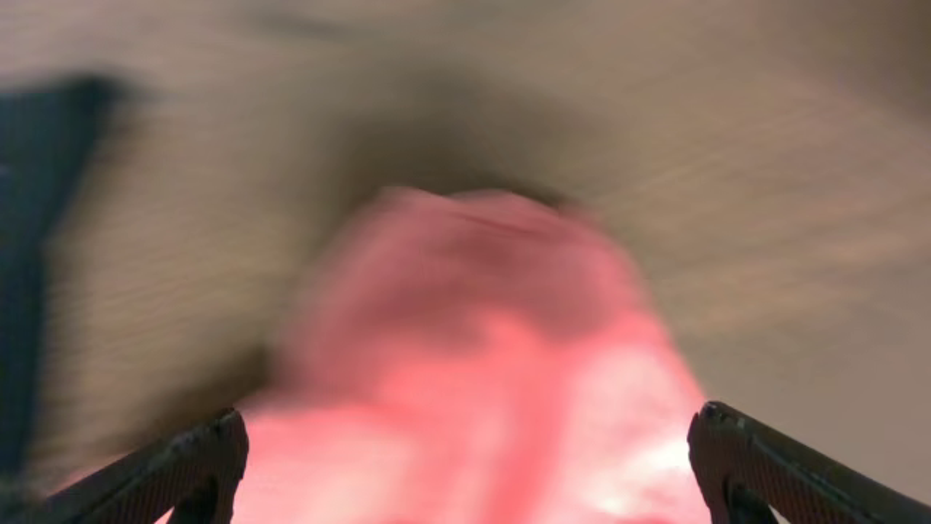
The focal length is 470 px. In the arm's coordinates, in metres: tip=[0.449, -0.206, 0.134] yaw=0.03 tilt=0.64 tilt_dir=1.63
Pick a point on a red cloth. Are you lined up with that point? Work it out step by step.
Red cloth: pixel (489, 393)
Going straight down, the gripper lands at: (469, 384)
Gap right in the image ≈ 0.010 m
Gap up in the image ≈ -0.004 m
Image right, in the arm's axes = (cos(yaw), sin(yaw)) = (cos(0.03), sin(0.03)) = (1.000, 0.030)
Image up, in the arm's axes = (-sin(yaw), cos(yaw)) = (-0.030, 1.000)
Move = gap right × image right + gap up × image up = 0.010 × (1.000, 0.030) + (-0.004) × (-0.030, 1.000) = (0.010, -0.004) m
New position = tip + move = (0.449, -0.206) + (0.010, -0.004) = (0.459, -0.210) m
Distance to move = √(0.010² + (-0.004)²) = 0.011 m
Lined up (within 0.02 m)? 0.011 < 0.02, so yes
